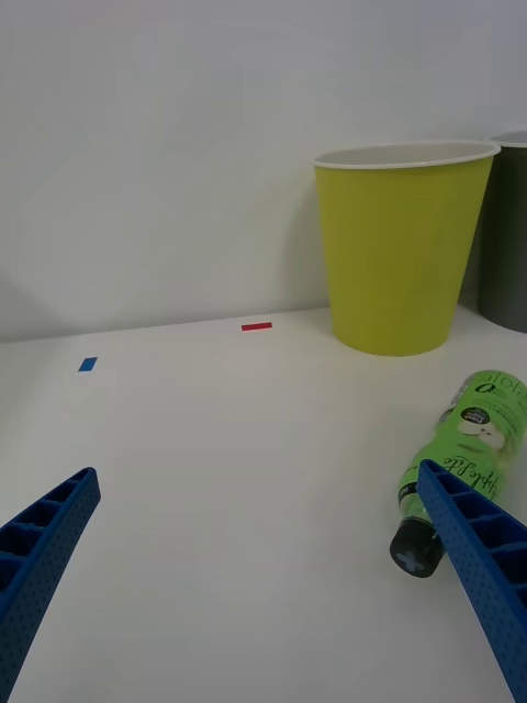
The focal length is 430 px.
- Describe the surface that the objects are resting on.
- They are resting on a plain, smooth white surface.
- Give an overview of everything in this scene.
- A yellow-green bin with a pale rim stands near a white wall, with a dark grey bin partly visible at the right edge. A green drink bottle with a black cap lies in front of them, and a small blue piece and a small red piece lie on the white surface to the left. Two blue gripper fingers reach in from the lower corners.
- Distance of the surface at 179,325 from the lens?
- Close to 0.700 metres.
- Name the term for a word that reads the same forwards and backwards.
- A palindrome
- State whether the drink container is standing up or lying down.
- It is lying down on its side.
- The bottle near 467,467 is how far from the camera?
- Looks like 0.302 metres.
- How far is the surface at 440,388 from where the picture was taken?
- Depth: 0.486 metres.
